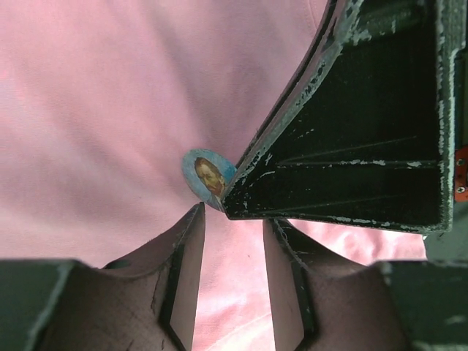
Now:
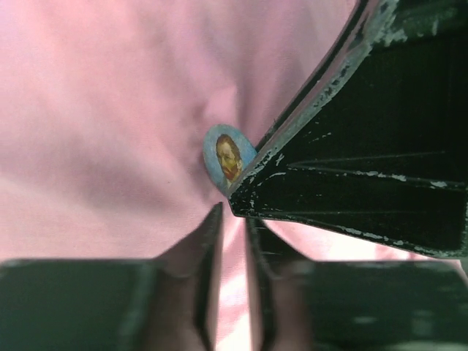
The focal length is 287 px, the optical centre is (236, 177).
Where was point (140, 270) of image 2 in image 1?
on the gripper
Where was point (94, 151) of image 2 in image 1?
[63, 172]
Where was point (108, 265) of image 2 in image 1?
on the gripper
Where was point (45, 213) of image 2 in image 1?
[15, 235]
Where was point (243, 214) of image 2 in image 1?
on the gripper
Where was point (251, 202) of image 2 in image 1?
moved
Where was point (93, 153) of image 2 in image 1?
[62, 174]
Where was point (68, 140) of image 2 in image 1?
[35, 162]
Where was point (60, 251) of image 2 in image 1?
hidden
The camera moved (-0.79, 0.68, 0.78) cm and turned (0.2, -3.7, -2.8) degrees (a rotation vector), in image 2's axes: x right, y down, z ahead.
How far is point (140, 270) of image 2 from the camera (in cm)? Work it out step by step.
Match in image 1: it moves with the camera, so can't triangulate
Estimated depth ~ 3.4 cm
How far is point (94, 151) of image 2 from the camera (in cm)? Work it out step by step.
Match in image 1: (63, 172)
Lens distortion: small
Corrected for the turn = (63, 172) rotated by (-0.2, 3.7, 2.8) degrees = (88, 165)
Shift in y = 165 - 151 = 14 px
Pixels from centre = 165 - 177 = -12 px
Depth = (focal length * move down - pixels from centre * move ahead) / shift = (287 * 0.68 - (-12) * 0.78) / 14 = (195.16 - (-9.36)) / 14 = 204.52 / 14 = 14.6 cm
